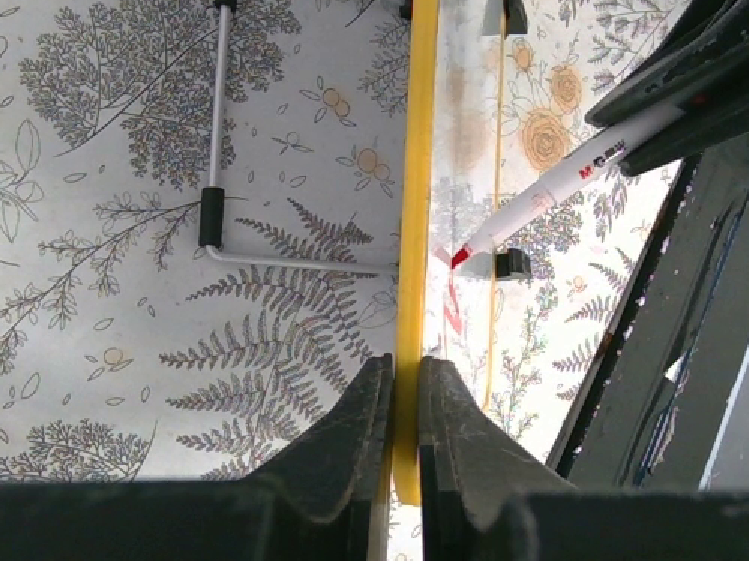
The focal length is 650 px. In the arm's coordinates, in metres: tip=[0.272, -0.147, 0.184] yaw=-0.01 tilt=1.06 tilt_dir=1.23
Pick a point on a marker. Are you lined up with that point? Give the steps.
Marker: at (608, 147)
Spot straight below the gripper: (227, 364)
Error right in the picture ≈ 0.058 m
Error up in the picture ≈ 0.063 m
Picture right, in the arm's axes = (cos(yaw), sin(yaw)) = (cos(-0.01), sin(-0.01)) = (1.000, -0.010)
Picture up, in the arm's axes = (-sin(yaw), cos(yaw)) = (0.010, 1.000)
Move = error right × picture right + error up × picture up = 0.058 × (1.000, -0.010) + 0.063 × (0.010, 1.000) = (0.059, 0.062) m
Target = tip + move = (0.272, -0.147) + (0.059, 0.062) = (0.331, -0.085) m
Length of the move = √(0.059² + 0.062²) = 0.086 m
Lined up (within 0.02 m)? 0.086 ≥ 0.02, so no
